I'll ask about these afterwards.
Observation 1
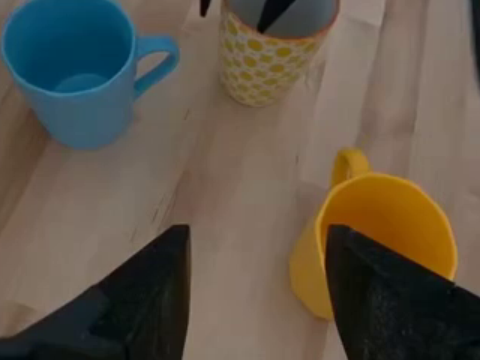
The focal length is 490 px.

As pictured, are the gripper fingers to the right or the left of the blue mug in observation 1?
right
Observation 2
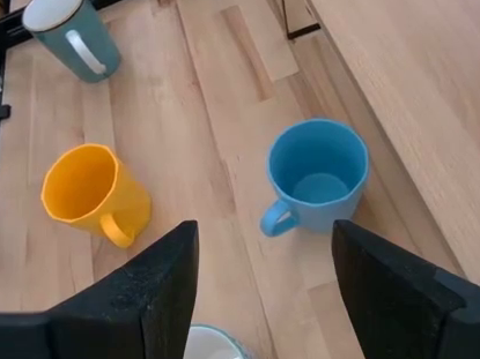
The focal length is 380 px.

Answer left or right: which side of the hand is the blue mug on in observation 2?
right
